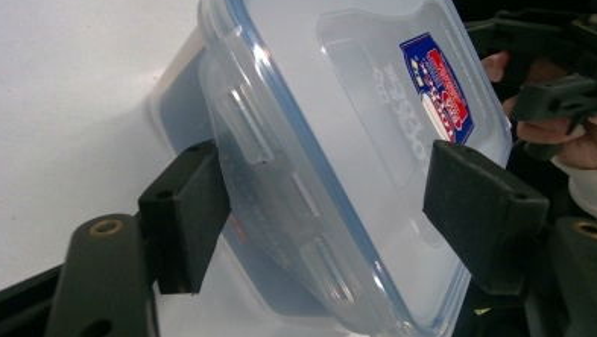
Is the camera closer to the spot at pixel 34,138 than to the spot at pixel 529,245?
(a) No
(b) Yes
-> (a) No
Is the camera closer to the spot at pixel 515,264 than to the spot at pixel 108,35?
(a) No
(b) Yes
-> (b) Yes
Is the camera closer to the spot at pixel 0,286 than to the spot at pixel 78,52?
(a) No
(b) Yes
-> (b) Yes
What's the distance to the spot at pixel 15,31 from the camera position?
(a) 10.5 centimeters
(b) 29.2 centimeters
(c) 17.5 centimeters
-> (a) 10.5 centimeters
